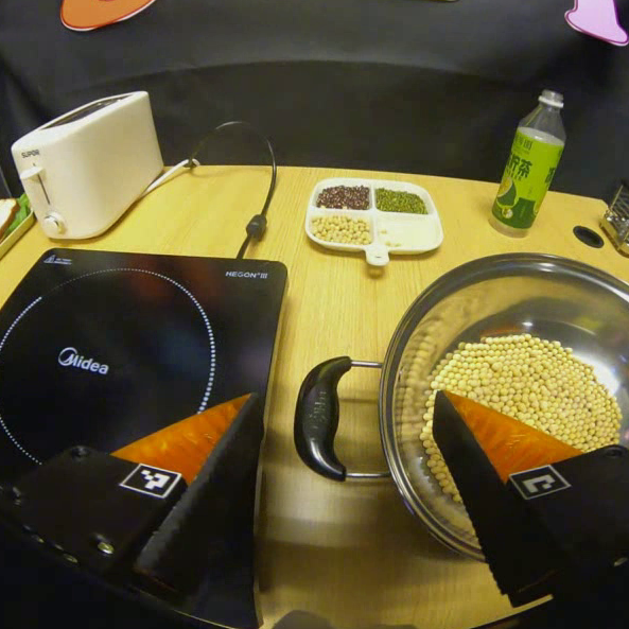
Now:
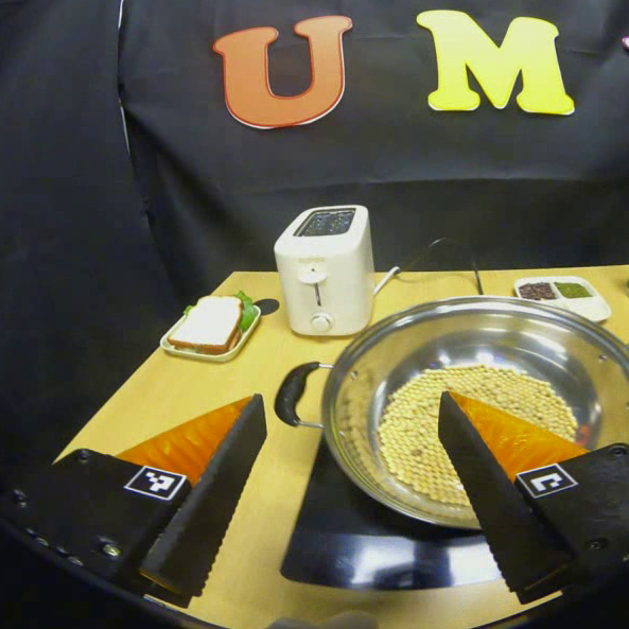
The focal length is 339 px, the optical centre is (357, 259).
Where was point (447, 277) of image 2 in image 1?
[246, 172]
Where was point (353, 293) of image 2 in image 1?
[77, 189]
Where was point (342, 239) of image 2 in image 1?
[74, 127]
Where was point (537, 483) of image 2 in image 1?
on the gripper
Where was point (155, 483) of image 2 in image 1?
on the gripper
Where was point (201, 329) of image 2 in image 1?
out of view
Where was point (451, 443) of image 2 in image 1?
on the gripper
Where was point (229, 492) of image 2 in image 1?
on the gripper
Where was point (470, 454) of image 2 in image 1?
on the gripper
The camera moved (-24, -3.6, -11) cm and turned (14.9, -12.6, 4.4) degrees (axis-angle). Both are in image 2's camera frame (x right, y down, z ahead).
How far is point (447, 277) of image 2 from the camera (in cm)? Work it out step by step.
Same point in image 1: (246, 172)
Lens distortion: too large to triangulate
Estimated depth ≈ 64.3 cm
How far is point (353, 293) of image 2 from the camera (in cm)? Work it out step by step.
Same point in image 1: (77, 189)
Lens distortion: too large to triangulate
Estimated depth ≈ 45.6 cm
